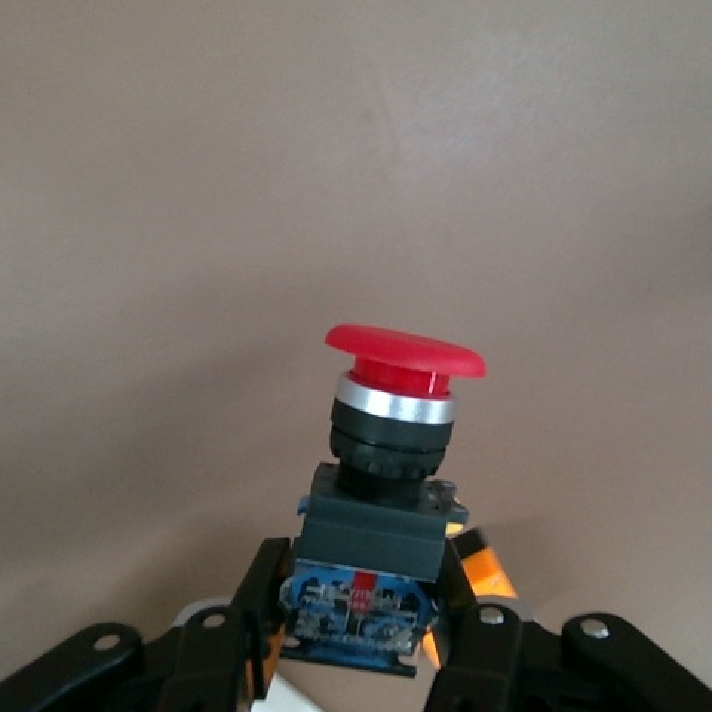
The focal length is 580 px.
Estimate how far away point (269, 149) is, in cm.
37.2
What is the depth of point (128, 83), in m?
0.354
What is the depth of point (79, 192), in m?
0.365
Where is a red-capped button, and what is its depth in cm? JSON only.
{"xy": [398, 362], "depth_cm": 12.2}
